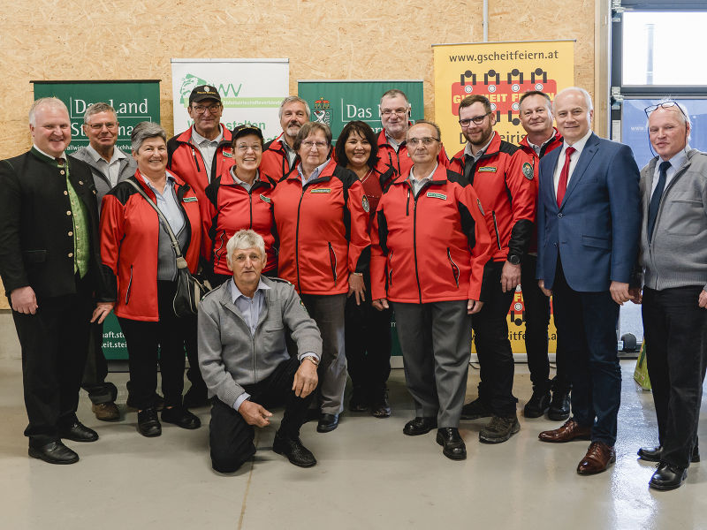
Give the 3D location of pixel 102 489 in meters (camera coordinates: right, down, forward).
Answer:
(-1.07, 0.96, 2.79)

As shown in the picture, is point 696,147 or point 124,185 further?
point 696,147

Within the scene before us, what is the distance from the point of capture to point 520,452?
3.14m

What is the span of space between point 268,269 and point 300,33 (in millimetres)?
2551

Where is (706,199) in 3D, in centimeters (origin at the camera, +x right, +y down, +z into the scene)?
(143, -27, 262)

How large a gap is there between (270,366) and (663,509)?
5.83ft

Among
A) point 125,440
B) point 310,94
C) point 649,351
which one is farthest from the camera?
point 310,94

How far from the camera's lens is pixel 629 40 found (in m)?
5.49

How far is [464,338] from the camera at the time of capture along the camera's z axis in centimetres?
325

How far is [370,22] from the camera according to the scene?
524 centimetres

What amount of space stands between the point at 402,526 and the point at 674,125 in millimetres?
1948

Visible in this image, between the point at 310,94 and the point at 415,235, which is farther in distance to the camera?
the point at 310,94

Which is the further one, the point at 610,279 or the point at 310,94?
the point at 310,94

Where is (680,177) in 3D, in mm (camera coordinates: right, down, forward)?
(1354, -365, 2681)

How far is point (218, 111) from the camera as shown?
3933 mm

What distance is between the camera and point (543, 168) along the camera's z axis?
319 cm

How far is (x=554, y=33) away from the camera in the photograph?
5.24 m

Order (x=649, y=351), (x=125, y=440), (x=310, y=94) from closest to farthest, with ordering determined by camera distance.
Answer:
1. (x=649, y=351)
2. (x=125, y=440)
3. (x=310, y=94)

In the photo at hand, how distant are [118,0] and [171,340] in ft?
10.3

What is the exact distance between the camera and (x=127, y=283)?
3332 millimetres

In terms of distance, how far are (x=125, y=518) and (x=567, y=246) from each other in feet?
7.17

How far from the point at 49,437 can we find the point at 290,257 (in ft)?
4.74

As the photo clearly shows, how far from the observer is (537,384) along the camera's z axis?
3.71m
